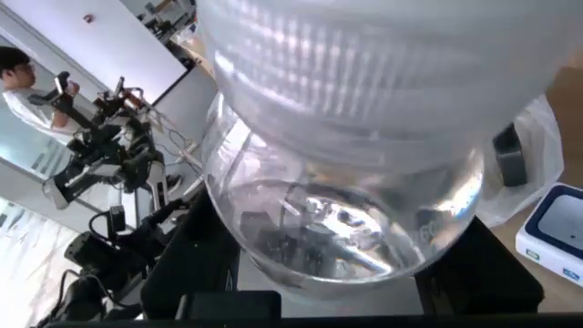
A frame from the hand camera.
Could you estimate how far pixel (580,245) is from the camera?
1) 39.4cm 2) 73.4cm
1) 39.4cm
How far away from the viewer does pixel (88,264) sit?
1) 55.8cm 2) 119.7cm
1) 55.8cm
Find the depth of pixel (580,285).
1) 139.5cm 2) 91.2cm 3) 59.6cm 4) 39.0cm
4) 39.0cm
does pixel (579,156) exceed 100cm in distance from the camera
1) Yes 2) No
2) No
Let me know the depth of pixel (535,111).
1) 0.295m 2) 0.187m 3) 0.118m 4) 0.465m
4) 0.465m
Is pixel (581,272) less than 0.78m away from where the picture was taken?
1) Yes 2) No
1) Yes
